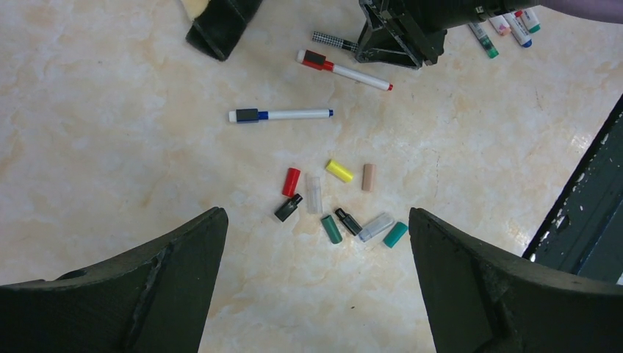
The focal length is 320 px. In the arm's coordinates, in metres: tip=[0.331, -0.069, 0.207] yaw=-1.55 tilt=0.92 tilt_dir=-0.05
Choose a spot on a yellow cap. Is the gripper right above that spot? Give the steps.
Yellow cap: pixel (336, 168)
Going straight down, the gripper lands at: (299, 203)
Offset right in the picture ~ 0.039 m
Offset up in the picture ~ 0.038 m
Picture right, in the arm's axes = (cos(yaw), sin(yaw)) = (cos(-1.55), sin(-1.55)) = (0.021, -1.000)
Picture up, in the arm's axes = (-sin(yaw), cos(yaw)) = (1.000, 0.021)
Move = offset right * picture right + offset up * picture up = 0.039 * (0.021, -1.000) + 0.038 * (1.000, 0.021) = (0.039, -0.038) m
New position = tip + move = (0.331, -0.069) + (0.039, -0.038) = (0.370, -0.107) m
Distance to move = sqrt(0.039**2 + (-0.038)**2) = 0.054 m
Lined up (within 0.02 m)? 0.054 >= 0.02, so no
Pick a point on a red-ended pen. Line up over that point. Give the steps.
Red-ended pen: pixel (314, 60)
Going straight down, the gripper lands at: (299, 203)
Offset right in the picture ~ 0.014 m
Offset up in the picture ~ 0.155 m
Picture right, in the arm's axes = (cos(yaw), sin(yaw)) = (cos(-1.55), sin(-1.55)) = (0.021, -1.000)
Picture up, in the arm's axes = (-sin(yaw), cos(yaw)) = (1.000, 0.021)
Move = offset right * picture right + offset up * picture up = 0.014 * (0.021, -1.000) + 0.155 * (1.000, 0.021) = (0.155, -0.011) m
New position = tip + move = (0.331, -0.069) + (0.155, -0.011) = (0.486, -0.080) m
Distance to move = sqrt(0.155**2 + (-0.011)**2) = 0.155 m
Lined up before moving (within 0.02 m)? 0.155 >= 0.02, so no
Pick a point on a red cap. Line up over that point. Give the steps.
Red cap: pixel (292, 172)
Going straight down, the gripper lands at: (299, 203)
Offset right in the picture ~ -0.007 m
Offset up in the picture ~ 0.033 m
Picture right, in the arm's axes = (cos(yaw), sin(yaw)) = (cos(-1.55), sin(-1.55)) = (0.021, -1.000)
Picture up, in the arm's axes = (-sin(yaw), cos(yaw)) = (1.000, 0.021)
Move = offset right * picture right + offset up * picture up = -0.007 * (0.021, -1.000) + 0.033 * (1.000, 0.021) = (0.033, 0.008) m
New position = tip + move = (0.331, -0.069) + (0.033, 0.008) = (0.364, -0.061) m
Distance to move = sqrt(0.033**2 + 0.008**2) = 0.034 m
Lined up before moving (within 0.02 m)? 0.034 >= 0.02, so no
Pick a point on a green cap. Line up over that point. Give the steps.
Green cap: pixel (328, 220)
Going straight down, the gripper lands at: (299, 203)
Offset right in the picture ~ 0.031 m
Offset up in the picture ~ -0.019 m
Picture right, in the arm's axes = (cos(yaw), sin(yaw)) = (cos(-1.55), sin(-1.55)) = (0.021, -1.000)
Picture up, in the arm's axes = (-sin(yaw), cos(yaw)) = (1.000, 0.021)
Move = offset right * picture right + offset up * picture up = 0.031 * (0.021, -1.000) + (-0.019) * (1.000, 0.021) = (-0.018, -0.031) m
New position = tip + move = (0.331, -0.069) + (-0.018, -0.031) = (0.313, -0.100) m
Distance to move = sqrt((-0.018)**2 + (-0.031)**2) = 0.036 m
Lined up before moving (within 0.02 m)? 0.036 >= 0.02, so no
